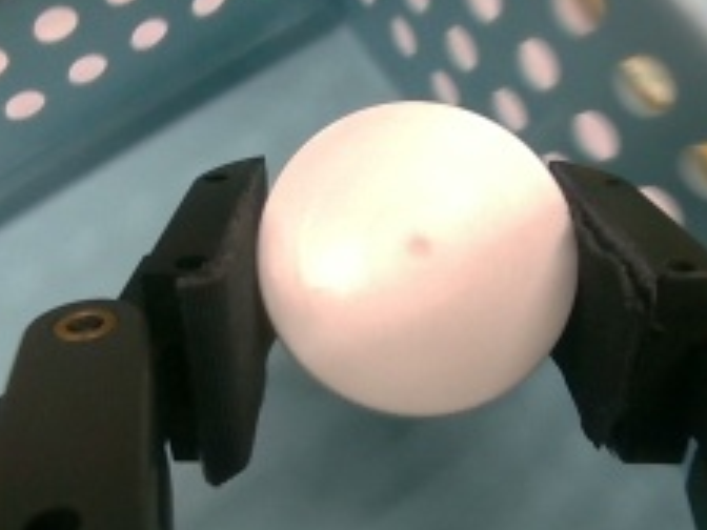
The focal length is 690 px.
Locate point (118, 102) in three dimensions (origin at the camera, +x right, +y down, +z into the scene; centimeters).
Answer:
(-5.4, -3.7, 15.9)

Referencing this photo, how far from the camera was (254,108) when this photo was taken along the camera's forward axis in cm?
16.5

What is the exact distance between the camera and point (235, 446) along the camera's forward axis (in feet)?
0.270

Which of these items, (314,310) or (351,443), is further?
(351,443)

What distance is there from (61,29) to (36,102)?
0.019 metres

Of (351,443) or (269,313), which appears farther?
(351,443)

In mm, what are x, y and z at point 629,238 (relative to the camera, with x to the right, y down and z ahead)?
(32, -3, 80)

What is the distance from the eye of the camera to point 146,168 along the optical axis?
16.1 centimetres

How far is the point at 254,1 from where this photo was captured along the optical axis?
15.7 cm

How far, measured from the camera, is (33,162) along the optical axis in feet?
0.517

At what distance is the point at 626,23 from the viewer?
0.091m

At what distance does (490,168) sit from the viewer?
83 millimetres

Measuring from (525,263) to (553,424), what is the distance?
0.271ft

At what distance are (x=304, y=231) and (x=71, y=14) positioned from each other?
0.268 feet

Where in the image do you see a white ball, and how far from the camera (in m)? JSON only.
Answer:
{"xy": [418, 260], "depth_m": 0.076}

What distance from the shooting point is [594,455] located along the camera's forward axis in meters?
0.149

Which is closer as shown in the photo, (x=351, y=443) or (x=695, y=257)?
(x=695, y=257)

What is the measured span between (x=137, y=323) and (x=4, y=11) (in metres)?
0.079
